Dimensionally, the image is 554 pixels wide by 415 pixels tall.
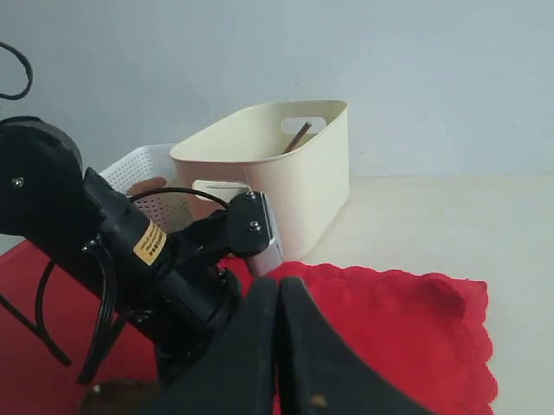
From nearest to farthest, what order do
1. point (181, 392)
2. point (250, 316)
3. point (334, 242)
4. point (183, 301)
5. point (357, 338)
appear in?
point (181, 392) < point (250, 316) < point (183, 301) < point (357, 338) < point (334, 242)

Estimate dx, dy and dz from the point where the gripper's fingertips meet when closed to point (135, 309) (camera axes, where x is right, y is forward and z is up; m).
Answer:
(-0.086, 0.143, -0.040)

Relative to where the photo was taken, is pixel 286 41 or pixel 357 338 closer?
pixel 357 338

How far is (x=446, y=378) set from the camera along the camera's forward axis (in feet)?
1.012

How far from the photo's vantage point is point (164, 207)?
533mm

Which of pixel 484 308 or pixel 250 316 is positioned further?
pixel 484 308

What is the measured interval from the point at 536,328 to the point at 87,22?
717 mm

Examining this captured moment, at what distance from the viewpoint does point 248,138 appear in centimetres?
63.7

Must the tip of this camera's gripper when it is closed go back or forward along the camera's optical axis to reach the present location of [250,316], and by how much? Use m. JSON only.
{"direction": "back", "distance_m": 0.028}

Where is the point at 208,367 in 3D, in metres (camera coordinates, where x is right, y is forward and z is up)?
(-0.012, 0.073, -0.030)

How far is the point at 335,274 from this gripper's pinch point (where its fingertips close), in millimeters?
326

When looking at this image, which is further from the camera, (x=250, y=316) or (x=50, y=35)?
(x=50, y=35)

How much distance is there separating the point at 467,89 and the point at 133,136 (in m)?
0.547

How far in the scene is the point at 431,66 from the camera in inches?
23.12

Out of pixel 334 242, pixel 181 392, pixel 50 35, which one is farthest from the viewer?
pixel 50 35

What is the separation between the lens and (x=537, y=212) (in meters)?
0.532

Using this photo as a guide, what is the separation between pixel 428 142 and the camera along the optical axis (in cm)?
63.9

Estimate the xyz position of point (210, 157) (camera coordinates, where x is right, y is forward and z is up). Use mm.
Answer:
(-86, 564, 44)

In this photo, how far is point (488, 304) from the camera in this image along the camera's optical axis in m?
0.404

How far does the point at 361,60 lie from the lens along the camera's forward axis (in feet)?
1.987

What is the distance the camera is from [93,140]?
78.8 cm

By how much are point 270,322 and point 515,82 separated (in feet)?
1.978

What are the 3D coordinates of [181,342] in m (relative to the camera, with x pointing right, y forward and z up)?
(-0.061, 0.275, -0.097)

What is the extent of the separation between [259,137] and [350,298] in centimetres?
32.7

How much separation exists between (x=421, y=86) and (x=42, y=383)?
0.564 m

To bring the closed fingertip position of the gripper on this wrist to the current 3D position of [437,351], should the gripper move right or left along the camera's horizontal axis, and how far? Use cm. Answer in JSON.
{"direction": "right", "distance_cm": 12.4}

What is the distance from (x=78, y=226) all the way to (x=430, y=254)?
37.7cm
